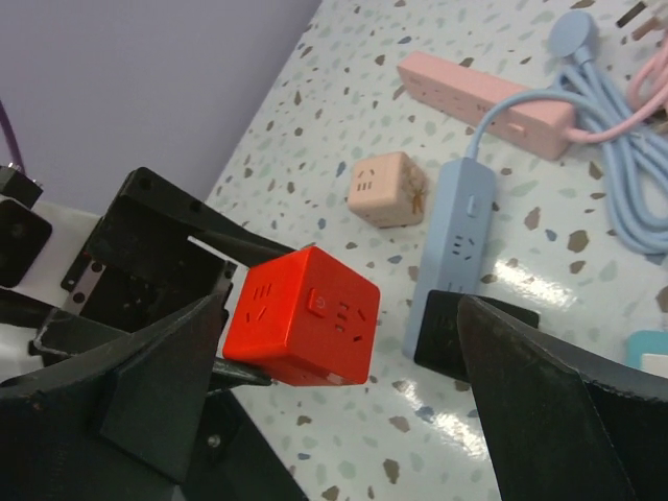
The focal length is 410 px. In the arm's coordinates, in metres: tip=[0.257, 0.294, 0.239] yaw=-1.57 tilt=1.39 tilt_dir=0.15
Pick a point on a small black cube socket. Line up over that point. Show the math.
Small black cube socket: at (439, 349)
Where the gripper would land: (520, 386)
Offset right in the picture ≈ -0.034 m
Offset up in the picture ≈ 0.021 m
Picture right, in the arm's axes = (cos(yaw), sin(yaw)) = (cos(-1.57), sin(-1.57)) = (0.001, -1.000)
Picture up, in the arm's axes = (-sin(yaw), cos(yaw)) = (1.000, 0.001)
Move = offset right × picture right + offset up × picture up = -0.034 × (0.001, -1.000) + 0.021 × (1.000, 0.001) = (0.021, 0.034) m
Target = tip + move = (0.257, 0.294) + (0.021, 0.034) = (0.278, 0.328) m
Distance to move = √(0.021² + 0.034²) = 0.040 m
Lined up before the move (within 0.02 m)? 0.040 ≥ 0.02, so no
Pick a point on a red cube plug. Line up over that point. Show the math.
Red cube plug: at (305, 318)
Where the gripper would land: (520, 386)
Offset right in the picture ≈ -0.043 m
Offset up in the picture ≈ 0.011 m
Picture right, in the arm's axes = (cos(yaw), sin(yaw)) = (cos(-1.57), sin(-1.57)) = (0.001, -1.000)
Picture up, in the arm's axes = (-sin(yaw), cos(yaw)) = (1.000, 0.001)
Move = offset right × picture right + offset up × picture up = -0.043 × (0.001, -1.000) + 0.011 × (1.000, 0.001) = (0.011, 0.043) m
Target = tip + move = (0.257, 0.294) + (0.011, 0.043) = (0.268, 0.337) m
Distance to move = √(0.011² + 0.043²) = 0.044 m
Lined up before the move (within 0.02 m)? 0.044 ≥ 0.02, so no
